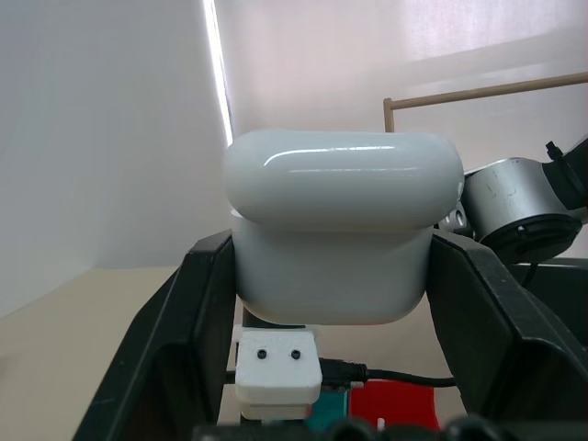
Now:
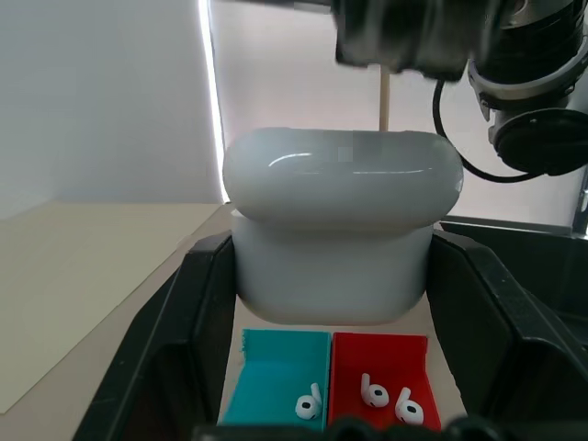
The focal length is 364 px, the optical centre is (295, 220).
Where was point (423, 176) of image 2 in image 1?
moved
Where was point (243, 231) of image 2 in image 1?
on the gripper
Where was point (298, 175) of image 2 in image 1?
moved
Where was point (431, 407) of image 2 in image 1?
out of view
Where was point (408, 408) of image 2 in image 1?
out of view
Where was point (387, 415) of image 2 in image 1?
out of view
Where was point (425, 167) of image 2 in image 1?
moved
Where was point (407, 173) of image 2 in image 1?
moved
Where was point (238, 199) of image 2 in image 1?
on the gripper
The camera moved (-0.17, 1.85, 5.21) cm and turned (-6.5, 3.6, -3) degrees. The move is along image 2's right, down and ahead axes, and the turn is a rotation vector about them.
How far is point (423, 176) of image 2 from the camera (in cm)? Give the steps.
Match in image 1: it moved, so can't triangulate
Depth ≈ 7.3 cm
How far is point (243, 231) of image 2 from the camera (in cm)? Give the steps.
Match in image 1: it moves with the camera, so can't triangulate
Depth ≈ 8.7 cm
